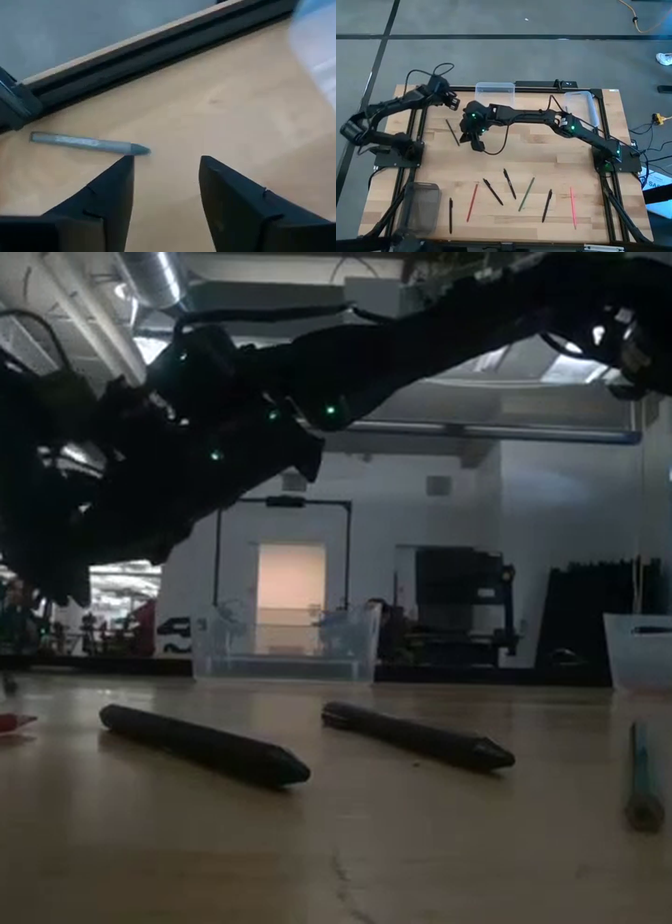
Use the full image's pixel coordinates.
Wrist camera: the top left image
the grey pen seen at [88, 142] / the point at [201, 224] distance (centimeters) ... 9.9
deeper of the point at [319, 24] and the point at [201, 224] ... point at [319, 24]
the point at [302, 193] to the point at [160, 244] straight line (centimeters) ... 10.5
the grey pen seen at [88, 142] camera range (centimeters) ... 18.5
the point at [156, 78] depth (centimeters) ... 20.5
